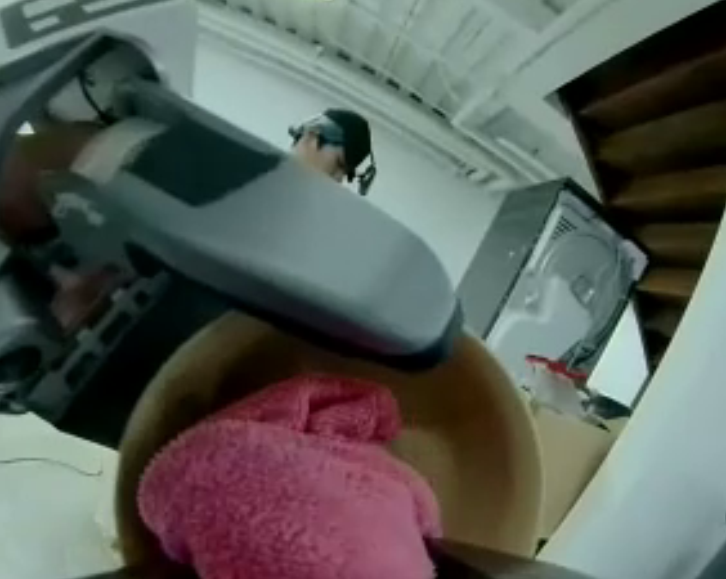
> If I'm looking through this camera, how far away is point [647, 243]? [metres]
approximately 2.07 meters
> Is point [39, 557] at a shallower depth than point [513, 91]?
yes
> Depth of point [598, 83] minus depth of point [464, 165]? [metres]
approximately -1.58 meters
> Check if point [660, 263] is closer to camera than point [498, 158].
yes
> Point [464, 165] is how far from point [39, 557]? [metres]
approximately 3.87 meters
